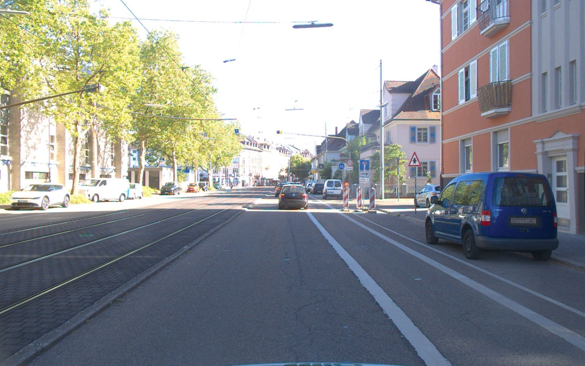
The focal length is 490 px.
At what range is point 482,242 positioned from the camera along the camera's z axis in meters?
10.1

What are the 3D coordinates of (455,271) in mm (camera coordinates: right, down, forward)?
(2849, 1564, 8865)

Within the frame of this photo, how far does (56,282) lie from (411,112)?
42.8 metres

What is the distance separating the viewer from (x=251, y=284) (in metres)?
7.48

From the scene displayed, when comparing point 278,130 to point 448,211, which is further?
point 278,130

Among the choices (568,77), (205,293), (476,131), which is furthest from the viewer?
(476,131)

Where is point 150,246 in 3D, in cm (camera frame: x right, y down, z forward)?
(-327, 141, 1095)

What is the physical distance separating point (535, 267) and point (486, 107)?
11074 mm

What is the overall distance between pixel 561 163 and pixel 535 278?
28.7 ft

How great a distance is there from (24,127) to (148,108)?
51.3 feet

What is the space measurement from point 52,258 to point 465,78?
1929 cm

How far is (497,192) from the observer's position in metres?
10.0

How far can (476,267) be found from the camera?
911cm

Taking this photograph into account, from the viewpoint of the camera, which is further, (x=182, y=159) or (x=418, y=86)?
(x=182, y=159)

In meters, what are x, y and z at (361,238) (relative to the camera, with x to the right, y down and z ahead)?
(1.82, 1.58, 13.84)

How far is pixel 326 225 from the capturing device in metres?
18.1

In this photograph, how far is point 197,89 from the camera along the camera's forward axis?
170ft

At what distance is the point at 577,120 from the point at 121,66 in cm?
2722

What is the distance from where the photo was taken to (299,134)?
4463 cm

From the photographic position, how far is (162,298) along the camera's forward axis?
6.47 meters

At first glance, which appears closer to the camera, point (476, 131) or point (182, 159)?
point (476, 131)

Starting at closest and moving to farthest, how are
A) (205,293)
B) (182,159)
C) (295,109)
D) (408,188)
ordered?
(205,293)
(295,109)
(408,188)
(182,159)

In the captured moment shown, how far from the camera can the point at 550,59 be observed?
15.4m
